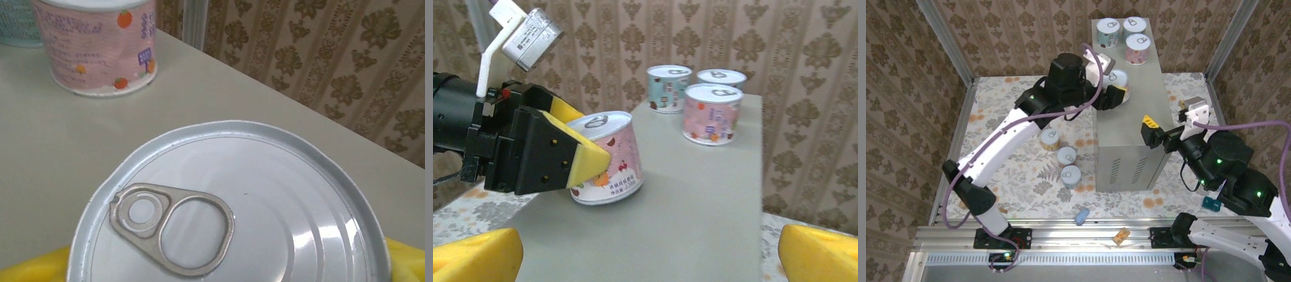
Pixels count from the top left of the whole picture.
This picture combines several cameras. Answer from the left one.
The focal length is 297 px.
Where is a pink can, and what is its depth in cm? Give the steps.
Location: (94, 33)
Edge pixels: (39, 29), (155, 28)
Apparent span = sqrt((155 - 39)^2 + (29 - 28)^2) = 116 px
Real span ≈ 6.8 cm
Depth = focal length * real span / apparent span = 297 * 6.8 / 116 = 17.4 cm
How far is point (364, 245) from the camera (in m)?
0.073
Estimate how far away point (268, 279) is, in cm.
6.8
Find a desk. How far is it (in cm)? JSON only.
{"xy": [230, 89], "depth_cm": 22.5}
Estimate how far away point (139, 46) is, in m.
0.187
